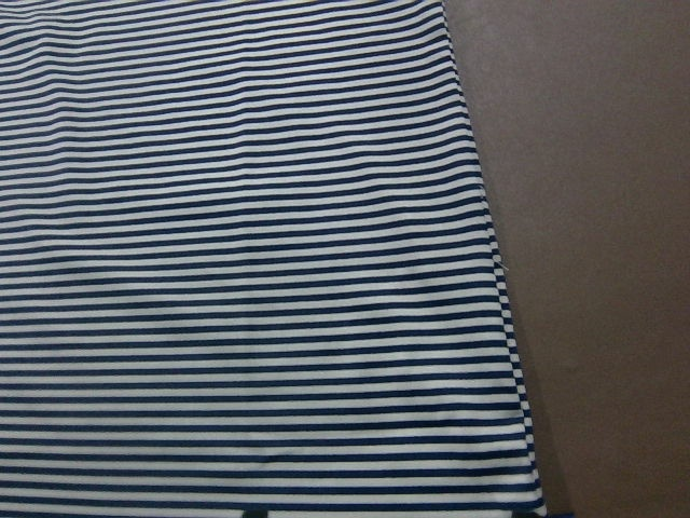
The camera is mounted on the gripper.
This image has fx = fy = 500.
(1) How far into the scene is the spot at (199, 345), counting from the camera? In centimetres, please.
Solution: 24.1 centimetres
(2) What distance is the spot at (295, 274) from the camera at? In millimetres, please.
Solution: 242 millimetres
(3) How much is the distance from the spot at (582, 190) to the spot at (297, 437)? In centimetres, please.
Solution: 17.2 centimetres
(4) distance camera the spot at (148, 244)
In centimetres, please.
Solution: 25.9 centimetres
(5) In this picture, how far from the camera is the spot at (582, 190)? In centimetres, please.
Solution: 23.0 centimetres
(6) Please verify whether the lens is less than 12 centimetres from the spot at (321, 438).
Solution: no
